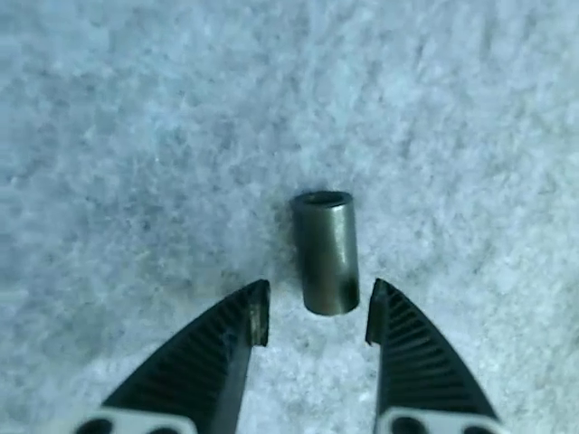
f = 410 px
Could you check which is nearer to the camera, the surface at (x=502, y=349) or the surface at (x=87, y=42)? surface at (x=87, y=42)
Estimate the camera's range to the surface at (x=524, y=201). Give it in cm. 15.4
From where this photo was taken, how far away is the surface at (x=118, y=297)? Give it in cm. 11.5
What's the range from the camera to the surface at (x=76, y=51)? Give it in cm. 9.6
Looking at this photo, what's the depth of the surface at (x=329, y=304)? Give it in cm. 12.1
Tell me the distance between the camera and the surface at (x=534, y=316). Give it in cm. 17.4
